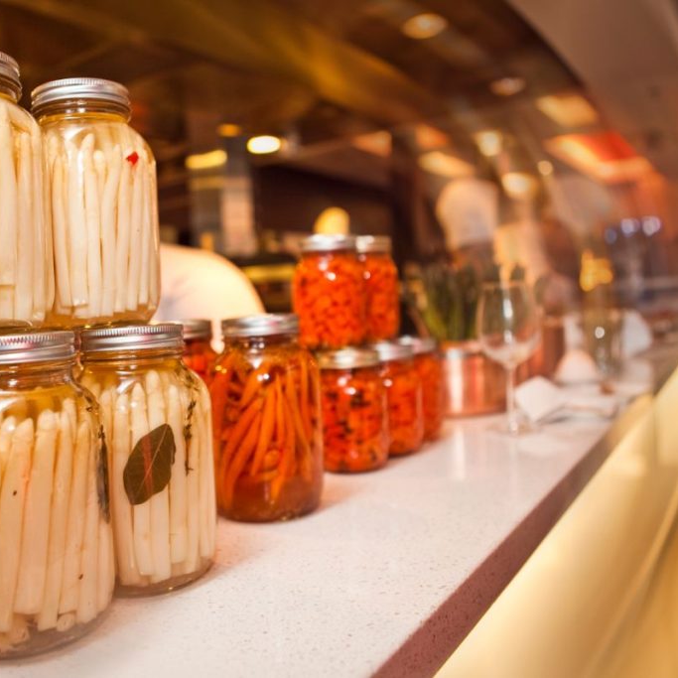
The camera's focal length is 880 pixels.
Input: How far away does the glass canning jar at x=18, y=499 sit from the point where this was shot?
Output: Depth: 617 millimeters.
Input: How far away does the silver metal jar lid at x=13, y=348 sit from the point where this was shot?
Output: Depth: 616 millimeters.
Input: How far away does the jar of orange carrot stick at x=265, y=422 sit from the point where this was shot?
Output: Depth: 882 millimeters.
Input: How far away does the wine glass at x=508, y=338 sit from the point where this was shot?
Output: Depth: 1357 millimeters.
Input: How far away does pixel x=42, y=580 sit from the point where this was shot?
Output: Depth: 625 millimeters.
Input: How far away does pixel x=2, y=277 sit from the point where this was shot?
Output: Depth: 653 millimeters.
